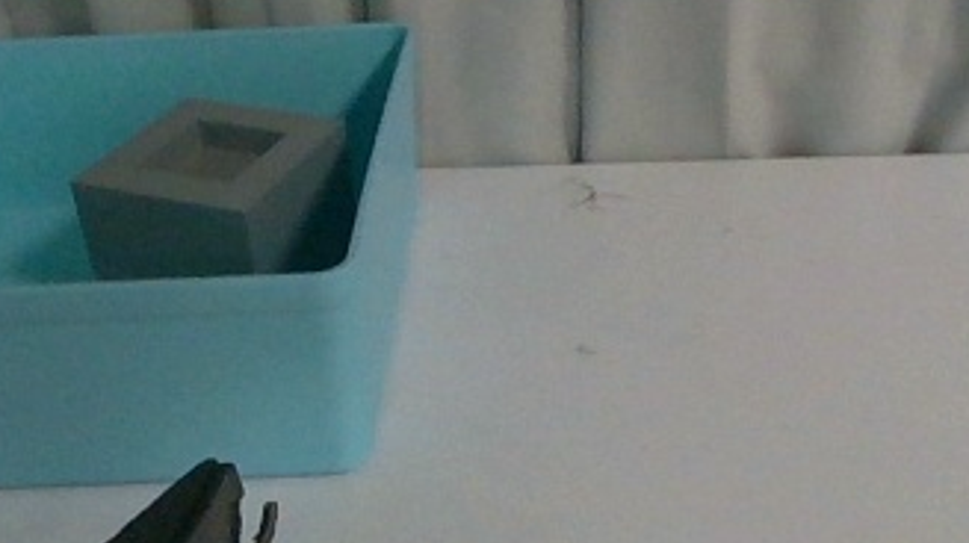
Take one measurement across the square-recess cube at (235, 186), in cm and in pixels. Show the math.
Physical size: about 11.2 cm
Endpoints: (75, 193), (335, 183)
Size in pixels = sqrt((335 - 75)^2 + (193 - 183)^2) = 260 px
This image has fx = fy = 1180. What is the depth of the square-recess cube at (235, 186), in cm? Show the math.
Distance from the camera = focal length * physical size / size in pixels = 1180 * 11.2 / 260 = 50.8 cm
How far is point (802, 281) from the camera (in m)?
0.583
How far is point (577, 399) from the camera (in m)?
0.513
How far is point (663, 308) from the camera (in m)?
0.568
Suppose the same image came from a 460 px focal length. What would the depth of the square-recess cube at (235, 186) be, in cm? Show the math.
Distance from the camera = focal length * physical size / size in pixels = 460 * 11.2 / 260 = 19.8 cm
